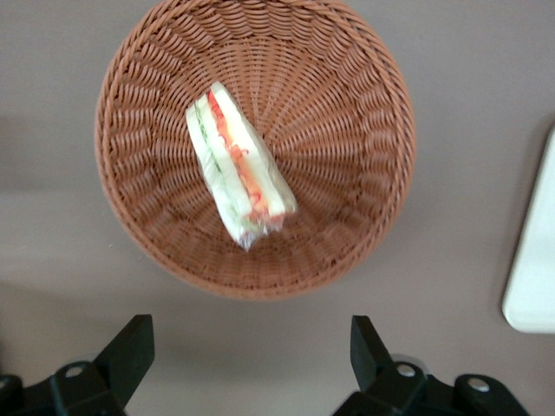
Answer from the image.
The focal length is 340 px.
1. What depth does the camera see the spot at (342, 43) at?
roughly 0.285 m
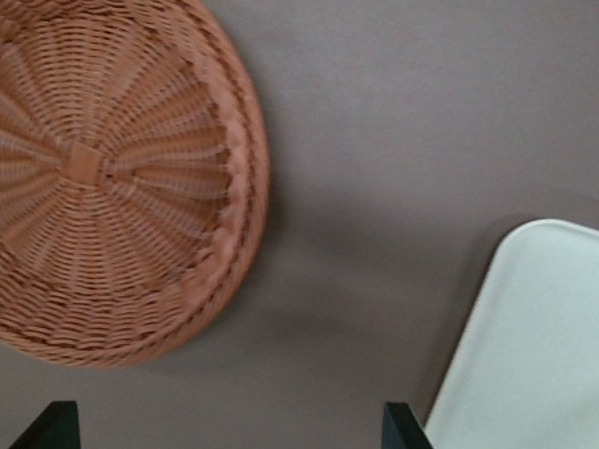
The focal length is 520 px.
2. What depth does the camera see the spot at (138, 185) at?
roughly 0.382 m
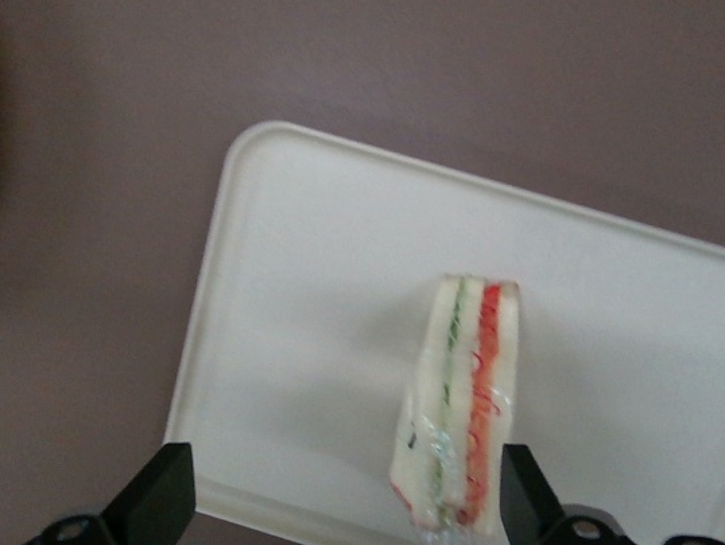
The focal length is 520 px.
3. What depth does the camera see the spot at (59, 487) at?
roughly 0.383 m
